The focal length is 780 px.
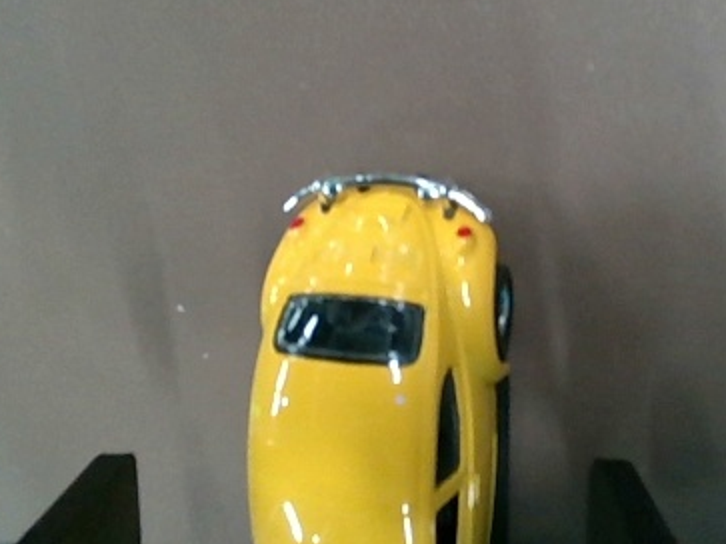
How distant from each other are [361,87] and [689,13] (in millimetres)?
63

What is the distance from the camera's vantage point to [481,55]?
14.3cm

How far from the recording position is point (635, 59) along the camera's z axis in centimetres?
13.3

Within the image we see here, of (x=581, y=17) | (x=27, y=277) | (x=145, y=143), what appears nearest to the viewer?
(x=581, y=17)

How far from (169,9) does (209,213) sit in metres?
0.045

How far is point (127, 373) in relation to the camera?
191mm

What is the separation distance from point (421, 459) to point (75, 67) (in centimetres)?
11.7

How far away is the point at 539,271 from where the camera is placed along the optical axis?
0.150 meters

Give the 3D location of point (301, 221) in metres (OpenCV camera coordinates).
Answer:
(-0.012, -0.010, 0.149)

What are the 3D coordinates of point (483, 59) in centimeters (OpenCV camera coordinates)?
(2.3, -4.1, 14.3)

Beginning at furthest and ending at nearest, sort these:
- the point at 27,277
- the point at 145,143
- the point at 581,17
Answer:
the point at 27,277
the point at 145,143
the point at 581,17

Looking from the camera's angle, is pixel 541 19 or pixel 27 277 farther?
pixel 27 277

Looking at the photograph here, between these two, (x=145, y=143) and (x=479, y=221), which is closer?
(x=479, y=221)

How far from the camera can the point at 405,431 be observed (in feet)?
0.433

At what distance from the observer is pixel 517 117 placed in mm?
144

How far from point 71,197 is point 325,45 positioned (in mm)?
74

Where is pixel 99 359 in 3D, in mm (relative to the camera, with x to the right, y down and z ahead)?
(-63, 20, 194)

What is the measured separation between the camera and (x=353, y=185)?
155 mm

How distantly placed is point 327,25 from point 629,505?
105 mm

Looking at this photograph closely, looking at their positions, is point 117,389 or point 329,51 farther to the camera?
point 117,389

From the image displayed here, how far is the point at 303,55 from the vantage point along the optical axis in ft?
0.513

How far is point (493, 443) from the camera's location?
0.147 meters
